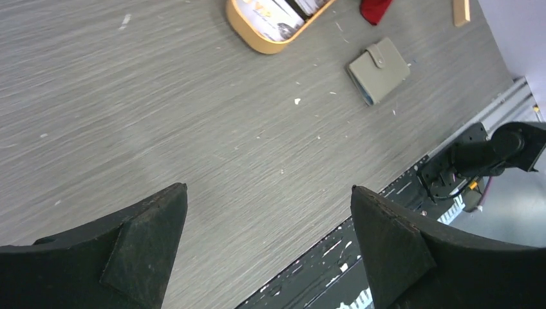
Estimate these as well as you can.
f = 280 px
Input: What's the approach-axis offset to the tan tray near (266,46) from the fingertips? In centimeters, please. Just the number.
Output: 26.7
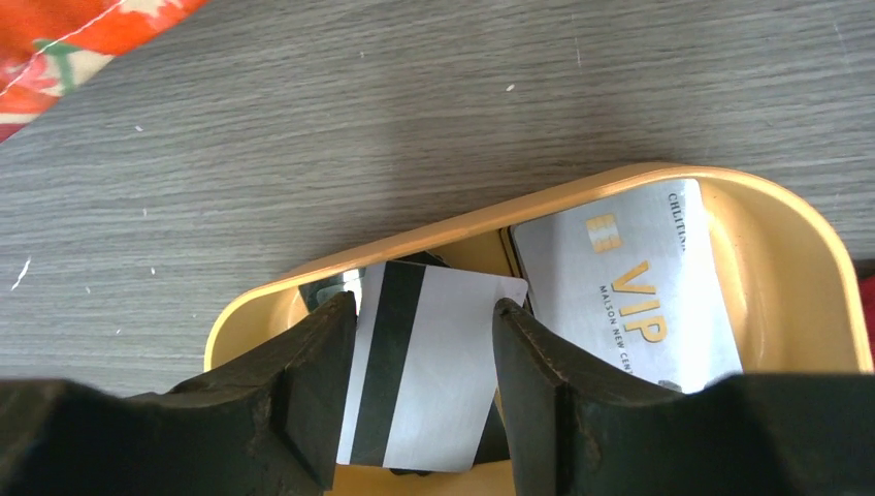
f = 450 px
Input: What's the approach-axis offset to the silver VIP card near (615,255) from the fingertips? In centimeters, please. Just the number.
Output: 0.7
